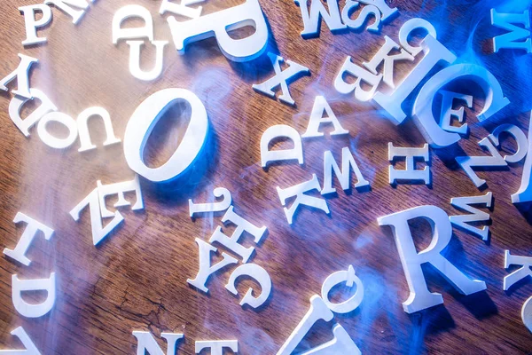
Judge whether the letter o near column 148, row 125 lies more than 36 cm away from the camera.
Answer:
yes
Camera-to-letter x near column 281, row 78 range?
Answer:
~59.2 cm
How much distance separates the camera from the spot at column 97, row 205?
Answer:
~57.8 cm
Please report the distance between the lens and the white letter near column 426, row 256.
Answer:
~57.7 cm
